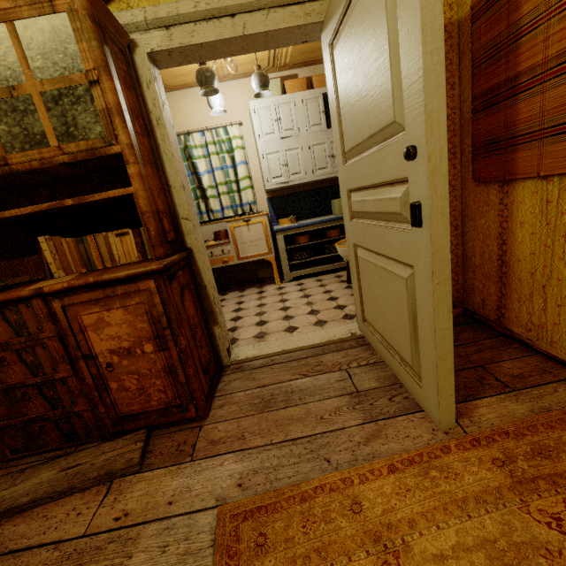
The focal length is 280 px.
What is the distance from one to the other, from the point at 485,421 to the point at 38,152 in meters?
2.49

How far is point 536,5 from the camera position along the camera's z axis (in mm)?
1301

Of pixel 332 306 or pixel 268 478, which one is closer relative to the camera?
pixel 268 478

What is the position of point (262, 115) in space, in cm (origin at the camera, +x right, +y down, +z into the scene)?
(-27, -221, 374)

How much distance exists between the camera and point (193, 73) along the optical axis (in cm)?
365

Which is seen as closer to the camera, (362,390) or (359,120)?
(359,120)

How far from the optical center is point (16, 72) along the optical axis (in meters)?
1.30

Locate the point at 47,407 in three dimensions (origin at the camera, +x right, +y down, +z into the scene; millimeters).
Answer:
(-1335, 704, 1603)

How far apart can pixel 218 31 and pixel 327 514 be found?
2481mm

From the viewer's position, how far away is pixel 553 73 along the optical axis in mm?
1289

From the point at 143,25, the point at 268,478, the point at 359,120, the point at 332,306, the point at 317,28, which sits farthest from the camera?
the point at 332,306

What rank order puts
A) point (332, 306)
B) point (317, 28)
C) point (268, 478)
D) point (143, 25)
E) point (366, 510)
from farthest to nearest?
point (332, 306) → point (317, 28) → point (143, 25) → point (268, 478) → point (366, 510)

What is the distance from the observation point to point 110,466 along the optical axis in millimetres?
1415

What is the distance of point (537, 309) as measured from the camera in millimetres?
1644

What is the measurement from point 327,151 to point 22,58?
328 centimetres

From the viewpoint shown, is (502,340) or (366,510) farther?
(502,340)

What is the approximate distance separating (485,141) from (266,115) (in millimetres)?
2825

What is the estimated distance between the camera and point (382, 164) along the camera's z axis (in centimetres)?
131

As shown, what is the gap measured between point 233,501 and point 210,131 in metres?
4.36

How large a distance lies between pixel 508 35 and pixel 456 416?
1.95 meters

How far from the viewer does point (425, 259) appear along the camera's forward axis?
1108 mm

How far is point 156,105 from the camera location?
174 centimetres

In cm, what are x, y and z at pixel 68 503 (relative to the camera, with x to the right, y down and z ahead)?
(-99, 102, 131)
